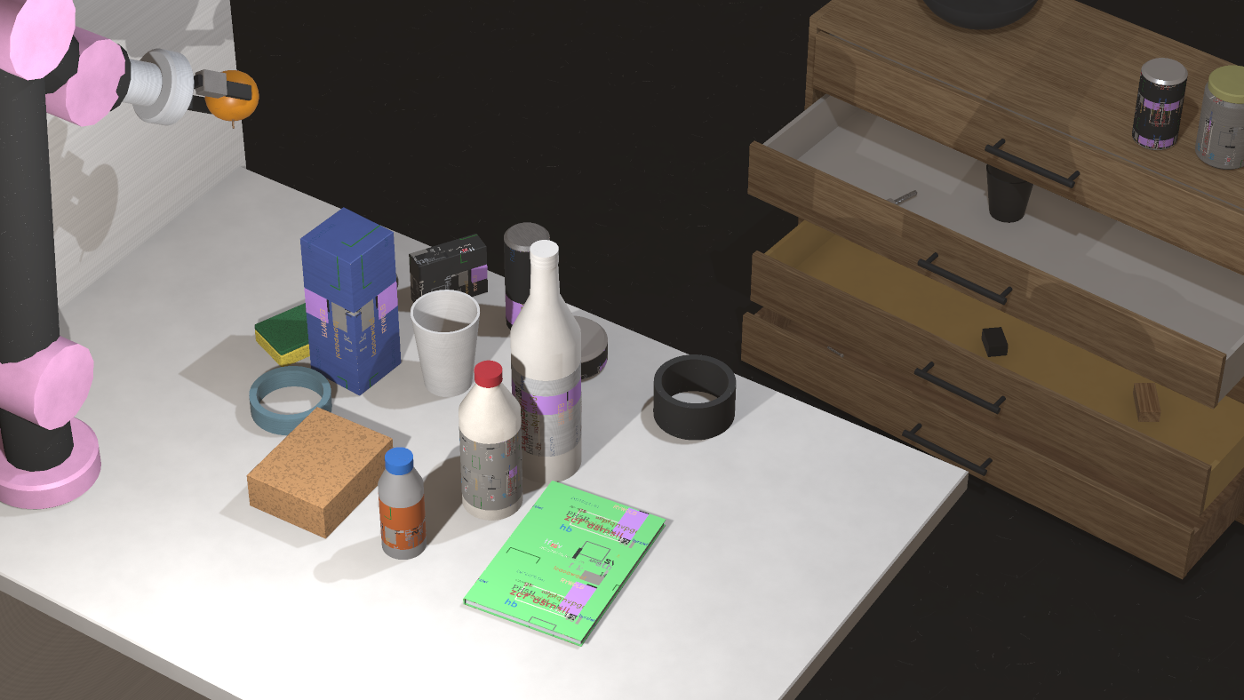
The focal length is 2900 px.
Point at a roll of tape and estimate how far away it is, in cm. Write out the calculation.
Location: (694, 414)
Edges: (653, 395), (735, 399)
Span in pixels = √((735 - 653)² + (399 - 395)²) = 82 px
Real span ≈ 9.2 cm
Distance from the camera = focal length × real span / span in pixels = 2900 × 9.2 / 82 = 325.4 cm
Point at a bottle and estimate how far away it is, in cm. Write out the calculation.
Location: (547, 374)
Edges: (511, 361), (580, 361)
Span in pixels = 580 - 511 = 69 px
Real span ≈ 7.4 cm
Distance from the camera = focal length × real span / span in pixels = 2900 × 7.4 / 69 = 311.0 cm
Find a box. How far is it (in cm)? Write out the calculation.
Location: (319, 473)
Edges: (272, 450), (369, 493)
Span in pixels = √((369 - 272)² + (493 - 450)²) = 106 px
Real span ≈ 11.6 cm
Distance from the camera = focal length × real span / span in pixels = 2900 × 11.6 / 106 = 317.4 cm
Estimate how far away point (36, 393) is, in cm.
306.1
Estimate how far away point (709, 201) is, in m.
5.05
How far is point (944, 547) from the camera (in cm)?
439.6
